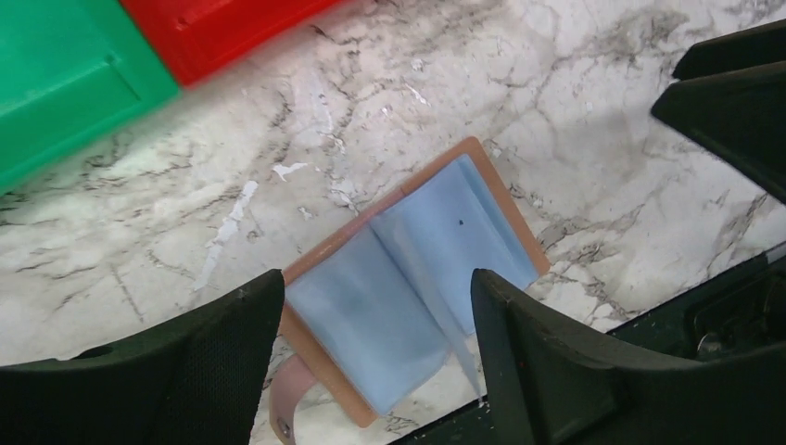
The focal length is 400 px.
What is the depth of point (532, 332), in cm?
8.6
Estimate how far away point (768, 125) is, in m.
0.120
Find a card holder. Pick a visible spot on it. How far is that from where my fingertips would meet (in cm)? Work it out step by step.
Where the fingertips would meet: pixel (377, 277), depth ≈ 14.9 cm
Card holder: pixel (377, 312), depth ≈ 22.8 cm
Ahead = object depth − fingertip depth = 22.8 − 14.9 = 7.9 cm
Right of the fingertips ≈ -0.4 cm
Down from the fingertips ≈ 3.0 cm
Distance = √(ahead² + right² + down²) = √(7.9² + (-0.4)² + 3.0²) = 8.5 cm
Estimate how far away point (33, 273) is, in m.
0.183
